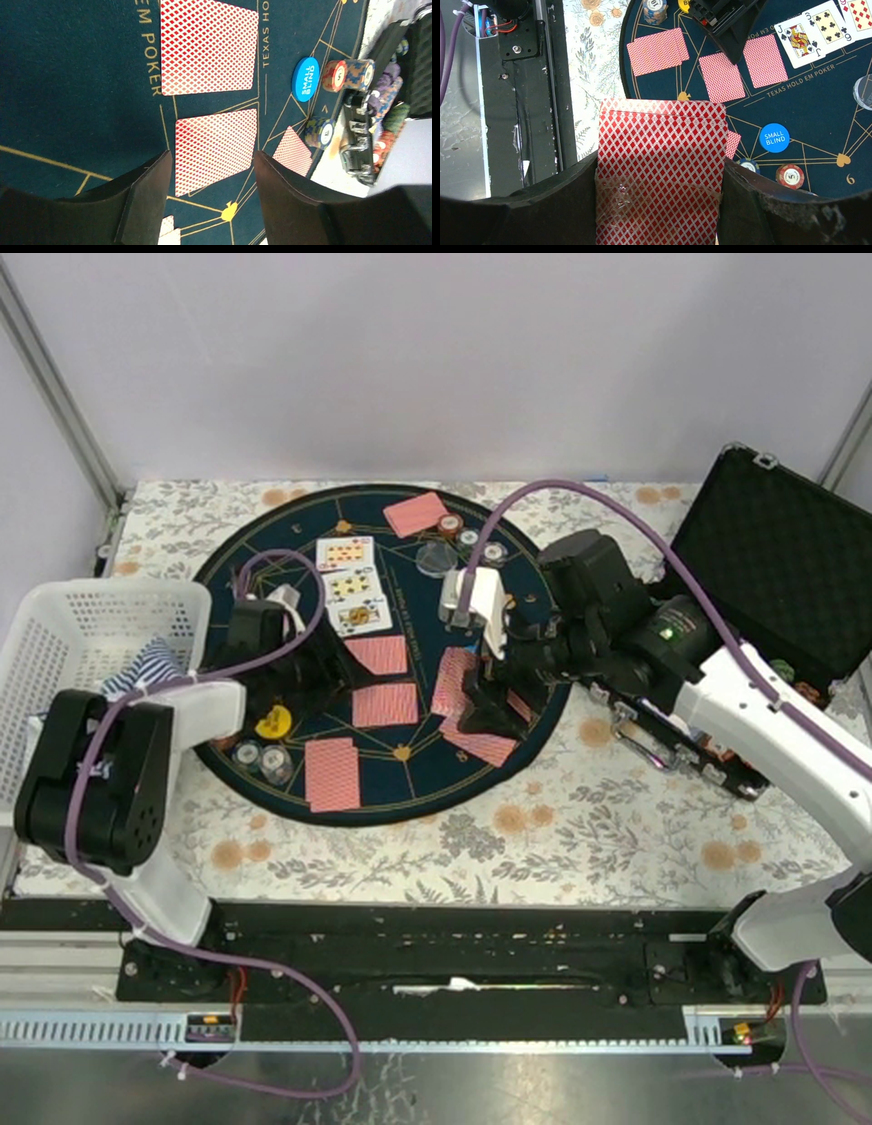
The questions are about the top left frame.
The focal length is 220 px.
The straight-line distance between the gripper tips and the face-down card near [214, 151] is 3.8 centimeters.
